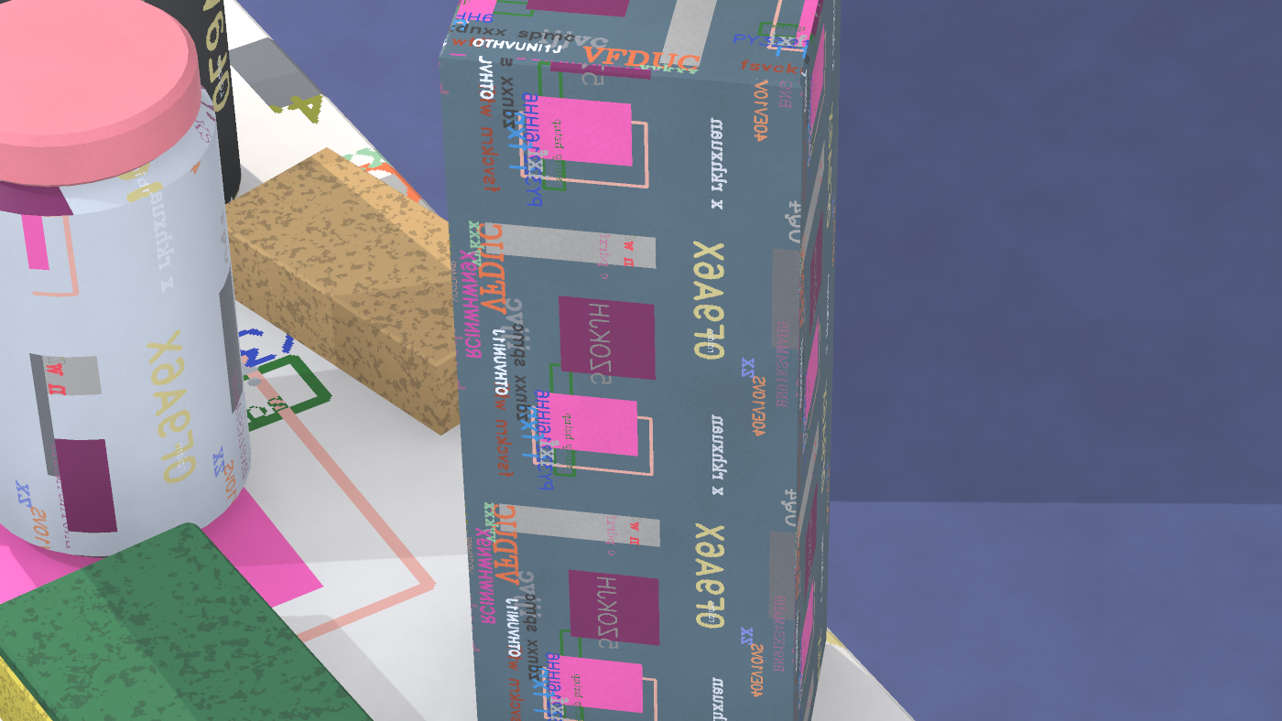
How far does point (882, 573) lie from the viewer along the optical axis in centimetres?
197.4

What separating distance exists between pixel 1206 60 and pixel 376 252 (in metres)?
1.389

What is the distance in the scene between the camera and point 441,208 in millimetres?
2226

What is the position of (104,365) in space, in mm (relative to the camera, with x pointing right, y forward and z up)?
(-130, 915, -1)

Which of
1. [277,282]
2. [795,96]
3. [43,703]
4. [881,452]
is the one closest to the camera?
[795,96]

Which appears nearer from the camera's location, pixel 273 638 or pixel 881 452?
pixel 273 638

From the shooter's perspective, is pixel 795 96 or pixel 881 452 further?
pixel 881 452

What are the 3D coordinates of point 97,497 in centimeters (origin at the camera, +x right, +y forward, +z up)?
(-13.6, 94.1, -3.4)

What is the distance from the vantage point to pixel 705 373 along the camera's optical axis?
801 mm

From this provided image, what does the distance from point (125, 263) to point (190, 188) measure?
0.024 m

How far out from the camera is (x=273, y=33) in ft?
7.777

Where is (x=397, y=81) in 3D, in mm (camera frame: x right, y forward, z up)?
(-150, 2327, 172)

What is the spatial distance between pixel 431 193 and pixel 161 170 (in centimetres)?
134.5

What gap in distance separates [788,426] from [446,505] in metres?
0.190

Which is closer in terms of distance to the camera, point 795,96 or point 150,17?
point 795,96

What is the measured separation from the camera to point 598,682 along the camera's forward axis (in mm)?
864

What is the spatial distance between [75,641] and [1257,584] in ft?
3.830

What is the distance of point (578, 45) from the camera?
76.1cm

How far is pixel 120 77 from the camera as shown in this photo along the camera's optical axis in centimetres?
89.4

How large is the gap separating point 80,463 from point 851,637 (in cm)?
104.0

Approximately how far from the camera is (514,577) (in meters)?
0.848

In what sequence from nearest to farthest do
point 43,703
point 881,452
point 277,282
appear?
point 43,703 → point 277,282 → point 881,452

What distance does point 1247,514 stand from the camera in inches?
78.96
